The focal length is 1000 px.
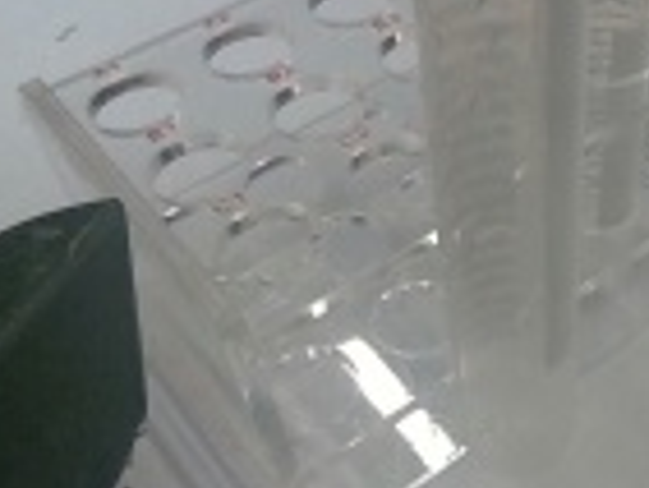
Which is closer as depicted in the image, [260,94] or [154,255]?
[154,255]

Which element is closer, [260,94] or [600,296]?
[260,94]

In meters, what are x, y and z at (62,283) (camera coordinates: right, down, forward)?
(-0.021, 0.003, 0.084)

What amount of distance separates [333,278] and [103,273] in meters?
0.07

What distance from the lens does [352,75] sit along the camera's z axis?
0.611 ft

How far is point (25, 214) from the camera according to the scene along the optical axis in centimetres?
27.8

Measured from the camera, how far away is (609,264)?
20.6cm

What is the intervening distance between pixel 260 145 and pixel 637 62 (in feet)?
0.22

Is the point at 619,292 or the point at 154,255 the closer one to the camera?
the point at 154,255

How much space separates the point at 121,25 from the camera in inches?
13.15

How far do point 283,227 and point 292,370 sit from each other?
3.1cm

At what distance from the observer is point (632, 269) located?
232 millimetres

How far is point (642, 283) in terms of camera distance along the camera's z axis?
0.23 m

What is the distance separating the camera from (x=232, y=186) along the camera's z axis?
17.1 cm

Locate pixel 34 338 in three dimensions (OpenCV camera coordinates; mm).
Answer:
(-22, 7, 79)

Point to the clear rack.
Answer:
(384,315)

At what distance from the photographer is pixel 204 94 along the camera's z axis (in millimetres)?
189
